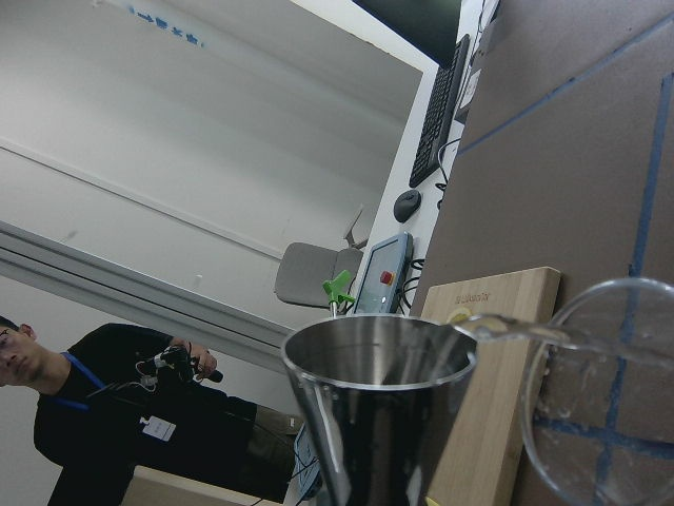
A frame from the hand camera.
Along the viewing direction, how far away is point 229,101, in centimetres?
Roughly 271.4 cm

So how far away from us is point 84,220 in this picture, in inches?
Roughly 94.2 in

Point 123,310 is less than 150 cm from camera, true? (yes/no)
Yes

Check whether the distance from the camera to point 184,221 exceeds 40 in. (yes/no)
Yes

